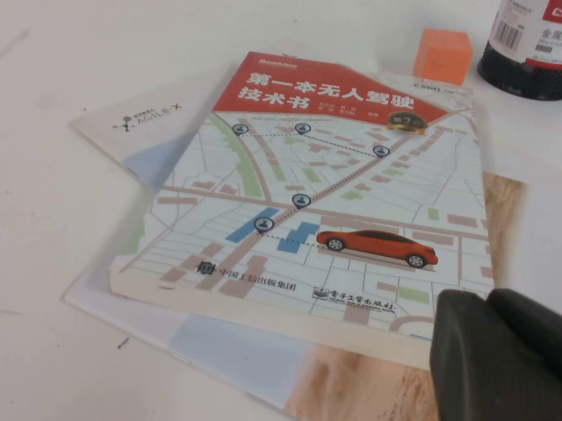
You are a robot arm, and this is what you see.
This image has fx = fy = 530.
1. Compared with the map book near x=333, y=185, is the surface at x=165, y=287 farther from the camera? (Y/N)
N
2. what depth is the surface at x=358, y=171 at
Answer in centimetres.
Roughly 33.8 centimetres.
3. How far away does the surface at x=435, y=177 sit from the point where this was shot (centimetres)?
Maybe 33.2 centimetres.
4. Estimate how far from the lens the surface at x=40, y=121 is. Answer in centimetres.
I'd estimate 39.9 centimetres.
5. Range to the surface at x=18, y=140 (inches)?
About 15.1 inches.
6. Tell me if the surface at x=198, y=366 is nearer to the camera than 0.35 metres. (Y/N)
Y
